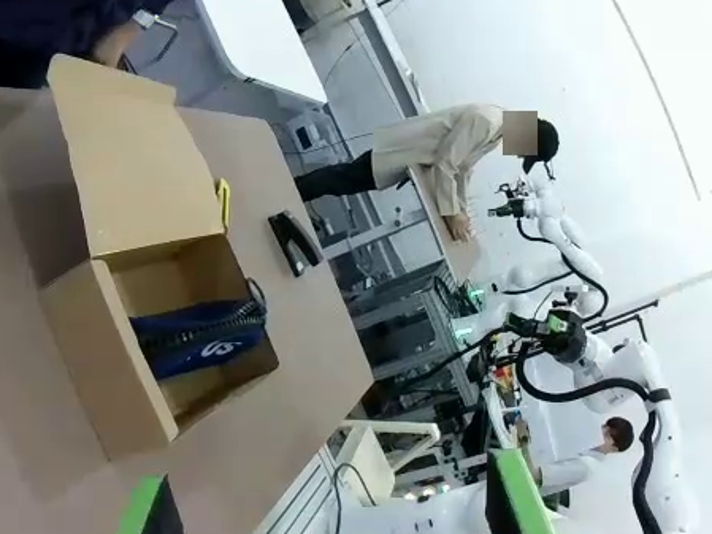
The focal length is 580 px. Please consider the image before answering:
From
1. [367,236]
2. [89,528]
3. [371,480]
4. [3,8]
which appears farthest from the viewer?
[367,236]

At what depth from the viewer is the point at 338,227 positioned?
372.7 centimetres

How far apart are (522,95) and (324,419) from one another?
3.668 m

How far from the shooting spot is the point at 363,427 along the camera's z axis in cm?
157.1

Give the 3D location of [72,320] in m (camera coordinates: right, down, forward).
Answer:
(-0.262, 0.047, 0.488)

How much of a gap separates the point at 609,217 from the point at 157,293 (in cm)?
394.1

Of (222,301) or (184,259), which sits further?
(184,259)

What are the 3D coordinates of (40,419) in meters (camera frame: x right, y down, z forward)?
(-0.281, 0.132, 0.447)

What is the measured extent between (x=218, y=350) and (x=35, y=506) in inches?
10.86

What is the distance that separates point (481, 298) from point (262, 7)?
202.8 centimetres

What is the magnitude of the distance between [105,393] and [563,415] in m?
2.502

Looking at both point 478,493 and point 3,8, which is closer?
point 3,8

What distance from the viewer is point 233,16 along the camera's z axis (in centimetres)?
121.8

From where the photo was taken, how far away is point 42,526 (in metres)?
0.402

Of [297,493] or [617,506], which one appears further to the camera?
[617,506]

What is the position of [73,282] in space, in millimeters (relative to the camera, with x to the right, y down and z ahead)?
(-255, 11, 480)

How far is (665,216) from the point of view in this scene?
3.820 metres

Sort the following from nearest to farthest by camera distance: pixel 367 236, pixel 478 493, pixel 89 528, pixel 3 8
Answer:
pixel 89 528 < pixel 3 8 < pixel 478 493 < pixel 367 236

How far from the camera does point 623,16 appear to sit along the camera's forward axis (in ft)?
11.912

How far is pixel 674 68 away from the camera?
3573mm

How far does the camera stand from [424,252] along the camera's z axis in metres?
4.210

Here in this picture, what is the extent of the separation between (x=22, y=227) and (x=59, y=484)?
252mm

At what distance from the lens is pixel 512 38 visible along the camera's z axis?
155.71 inches
